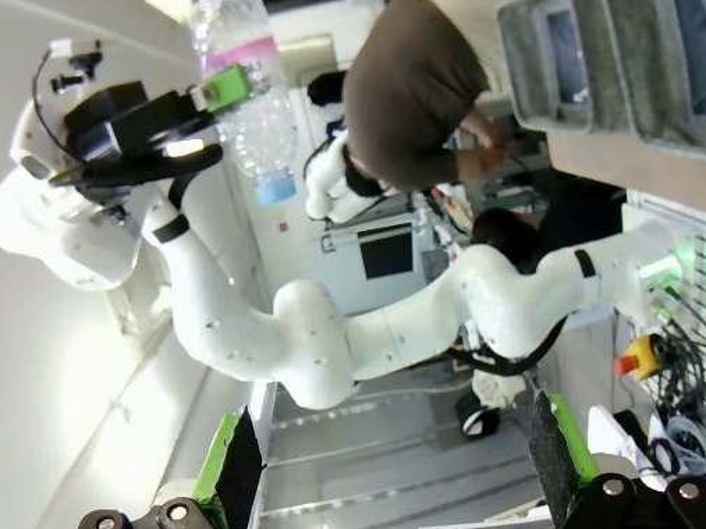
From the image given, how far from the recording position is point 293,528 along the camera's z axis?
3559mm

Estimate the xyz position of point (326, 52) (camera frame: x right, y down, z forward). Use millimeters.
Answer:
(-343, -2592, 5858)

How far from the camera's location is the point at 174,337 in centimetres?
331.1

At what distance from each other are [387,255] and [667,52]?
274.2 cm

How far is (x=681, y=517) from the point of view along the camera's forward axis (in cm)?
7.5

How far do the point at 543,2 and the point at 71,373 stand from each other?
2.321m

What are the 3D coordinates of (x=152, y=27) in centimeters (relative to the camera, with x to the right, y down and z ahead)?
(-183.0, -215.2, 402.9)

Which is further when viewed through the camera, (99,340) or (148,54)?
(148,54)

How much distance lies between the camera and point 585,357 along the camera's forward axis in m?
3.308

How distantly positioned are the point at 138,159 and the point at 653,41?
0.561 m

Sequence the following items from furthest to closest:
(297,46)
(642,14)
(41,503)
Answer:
(297,46) → (41,503) → (642,14)

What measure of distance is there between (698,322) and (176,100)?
0.865 m

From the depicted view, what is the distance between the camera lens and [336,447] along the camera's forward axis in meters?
4.392

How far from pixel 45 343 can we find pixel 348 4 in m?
5.288

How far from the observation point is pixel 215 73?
0.352m

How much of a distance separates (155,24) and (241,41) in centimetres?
467.3

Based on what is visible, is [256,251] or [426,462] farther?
[256,251]

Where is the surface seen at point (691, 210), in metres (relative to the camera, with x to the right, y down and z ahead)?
(0.566, -0.096, 0.722)

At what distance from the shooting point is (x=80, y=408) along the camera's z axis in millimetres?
2086

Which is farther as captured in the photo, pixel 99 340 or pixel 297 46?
pixel 297 46

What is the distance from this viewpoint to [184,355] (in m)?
3.407

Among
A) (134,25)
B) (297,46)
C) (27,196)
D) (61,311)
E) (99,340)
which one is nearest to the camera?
(27,196)

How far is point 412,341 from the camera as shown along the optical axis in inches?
34.15
